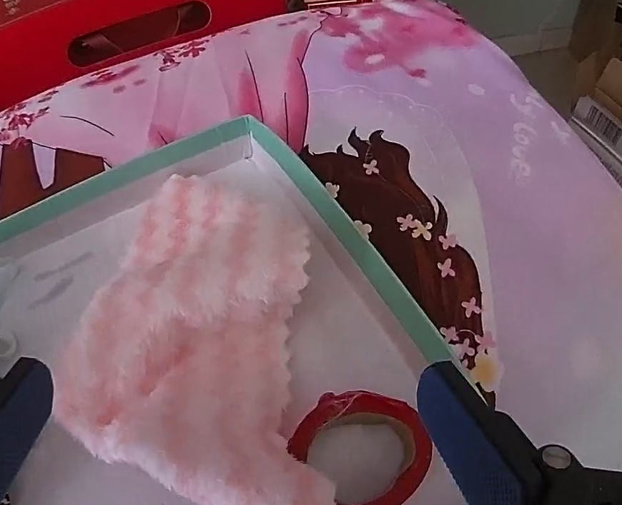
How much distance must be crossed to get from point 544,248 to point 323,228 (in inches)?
4.97

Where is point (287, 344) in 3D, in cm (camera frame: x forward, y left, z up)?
(19.1, 1.0, -4.0)

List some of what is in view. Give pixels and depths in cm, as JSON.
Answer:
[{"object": "pink fluffy cloth", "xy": [195, 337], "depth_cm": 16.1}, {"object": "red tape roll", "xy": [367, 451], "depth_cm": 16.6}]

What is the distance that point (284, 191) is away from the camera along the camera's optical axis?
23.2 cm

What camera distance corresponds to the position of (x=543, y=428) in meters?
0.169

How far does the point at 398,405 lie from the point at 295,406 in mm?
43

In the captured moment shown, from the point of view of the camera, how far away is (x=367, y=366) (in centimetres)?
18.7

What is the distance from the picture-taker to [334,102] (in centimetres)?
27.8

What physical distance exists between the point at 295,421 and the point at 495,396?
0.089 m

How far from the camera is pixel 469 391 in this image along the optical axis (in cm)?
9.3

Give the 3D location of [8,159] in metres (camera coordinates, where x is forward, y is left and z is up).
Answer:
(0.251, 0.210, 0.065)

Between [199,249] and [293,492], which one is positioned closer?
[293,492]

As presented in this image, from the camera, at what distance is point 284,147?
0.219 meters

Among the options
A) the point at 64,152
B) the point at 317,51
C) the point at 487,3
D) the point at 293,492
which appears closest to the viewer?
the point at 293,492

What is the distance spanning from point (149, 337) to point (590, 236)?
0.811ft

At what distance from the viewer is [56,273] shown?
20.2 centimetres

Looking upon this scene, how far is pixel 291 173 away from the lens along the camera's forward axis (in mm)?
223

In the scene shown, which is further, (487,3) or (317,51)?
(487,3)
